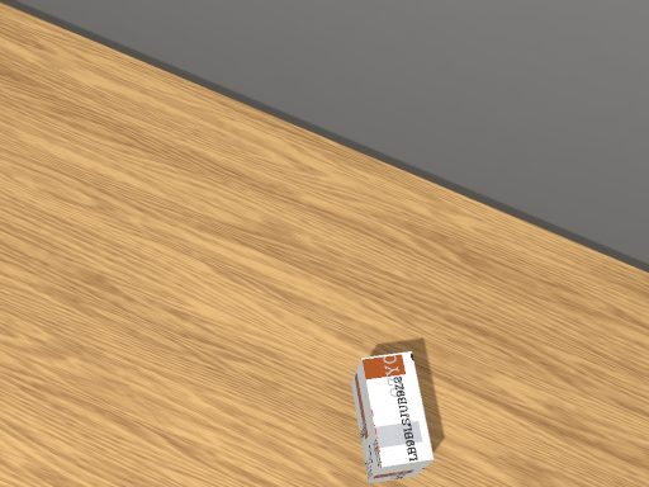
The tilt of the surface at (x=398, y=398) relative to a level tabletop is 0°.
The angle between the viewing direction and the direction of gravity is 25°.
